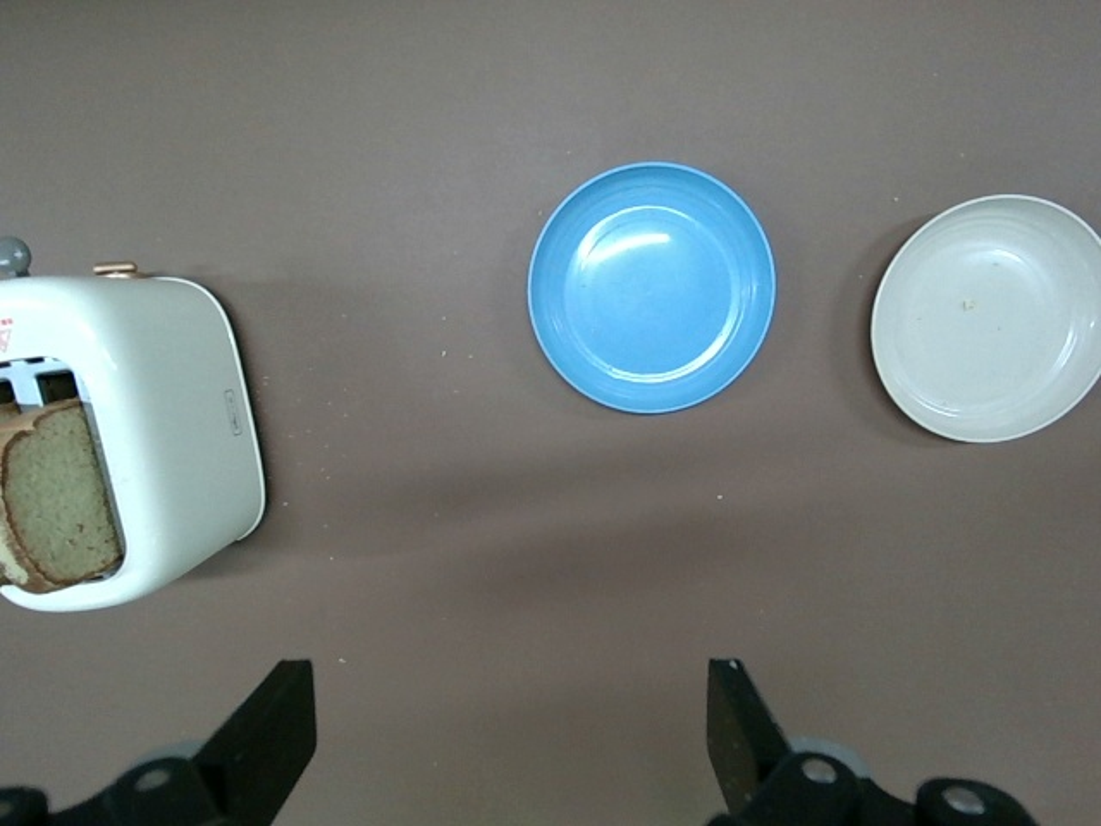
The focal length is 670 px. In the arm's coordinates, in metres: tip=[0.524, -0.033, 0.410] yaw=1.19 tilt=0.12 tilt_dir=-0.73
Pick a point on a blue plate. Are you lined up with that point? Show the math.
Blue plate: pixel (651, 279)
Spot straight below the gripper: (563, 396)
Offset right in the picture ≈ 0.074 m
Offset up in the picture ≈ 0.097 m
Picture right, in the arm's axes = (cos(yaw), sin(yaw)) = (cos(1.19), sin(1.19)) = (0.372, 0.928)
Picture up, in the arm's axes = (-sin(yaw), cos(yaw)) = (-0.928, 0.372)
Move = offset right × picture right + offset up × picture up = 0.074 × (0.372, 0.928) + 0.097 × (-0.928, 0.372) = (-0.062, 0.105) m
Goal = tip + move = (0.524, -0.033) + (-0.062, 0.105) = (0.462, 0.072) m
Length of the move = √((-0.062)² + 0.105²) = 0.122 m
Lined up (within 0.02 m)? 0.122 ≥ 0.02, so no
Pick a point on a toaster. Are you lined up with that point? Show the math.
Toaster: pixel (140, 345)
Spot straight below the gripper: (563, 396)
Offset right in the picture ≈ -0.277 m
Offset up in the picture ≈ 0.062 m
Picture right, in the arm's axes = (cos(yaw), sin(yaw)) = (cos(1.19), sin(1.19)) = (0.372, 0.928)
Picture up, in the arm's axes = (-sin(yaw), cos(yaw)) = (-0.928, 0.372)
Move = offset right × picture right + offset up × picture up = -0.277 × (0.372, 0.928) + 0.062 × (-0.928, 0.372) = (-0.161, -0.234) m
Goal = tip + move = (0.524, -0.033) + (-0.161, -0.234) = (0.363, -0.267) m
Length of the move = √((-0.161)² + (-0.234)²) = 0.284 m
Lined up (within 0.02 m)? 0.284 ≥ 0.02, so no
